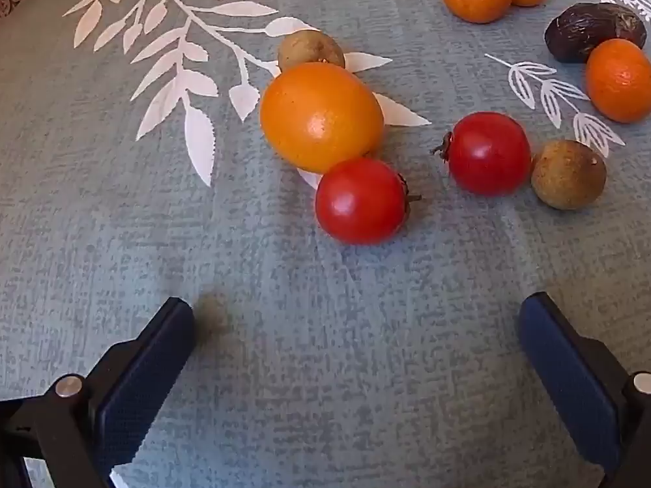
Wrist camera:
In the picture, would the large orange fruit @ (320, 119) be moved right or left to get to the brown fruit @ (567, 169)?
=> right
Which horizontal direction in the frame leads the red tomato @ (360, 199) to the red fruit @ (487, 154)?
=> right
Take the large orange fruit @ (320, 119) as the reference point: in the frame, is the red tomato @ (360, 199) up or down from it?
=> down
